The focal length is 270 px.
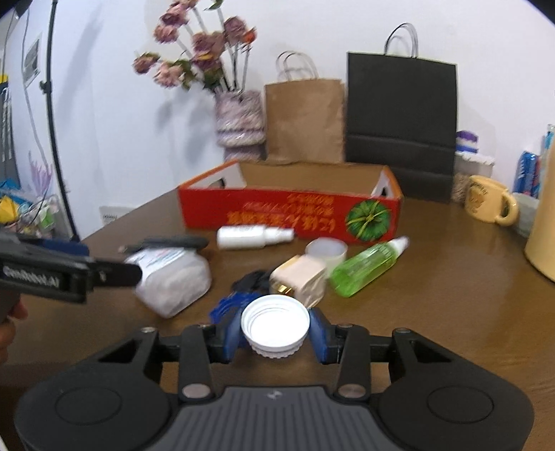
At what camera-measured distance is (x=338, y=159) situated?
24.44 inches

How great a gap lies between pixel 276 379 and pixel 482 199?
51.2 cm

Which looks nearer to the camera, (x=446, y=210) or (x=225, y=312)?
(x=225, y=312)

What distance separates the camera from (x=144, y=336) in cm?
7.8

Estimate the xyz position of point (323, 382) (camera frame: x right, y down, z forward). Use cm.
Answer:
(3.3, 11.0, 16.2)

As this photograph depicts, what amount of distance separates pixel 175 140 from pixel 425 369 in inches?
37.36

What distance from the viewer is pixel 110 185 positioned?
1.07 metres

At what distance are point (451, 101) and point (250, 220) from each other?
48.9cm

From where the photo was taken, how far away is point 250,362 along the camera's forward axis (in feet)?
0.60

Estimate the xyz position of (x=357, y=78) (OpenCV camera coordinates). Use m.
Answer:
(0.173, -0.325, 0.500)

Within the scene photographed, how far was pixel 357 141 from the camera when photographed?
551 millimetres

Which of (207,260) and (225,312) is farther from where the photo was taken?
(207,260)

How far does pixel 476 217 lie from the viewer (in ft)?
1.43

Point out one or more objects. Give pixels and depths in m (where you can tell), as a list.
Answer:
- blue cap [227, 307]
- white cap [275, 323]: 0.131 m

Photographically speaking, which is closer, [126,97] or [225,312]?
[225,312]

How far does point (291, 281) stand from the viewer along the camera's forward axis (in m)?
0.21

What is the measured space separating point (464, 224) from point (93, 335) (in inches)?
23.07

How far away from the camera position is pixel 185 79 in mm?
578
